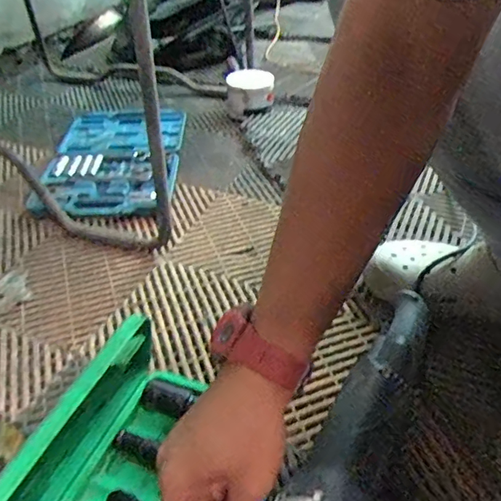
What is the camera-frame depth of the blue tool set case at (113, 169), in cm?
97.1
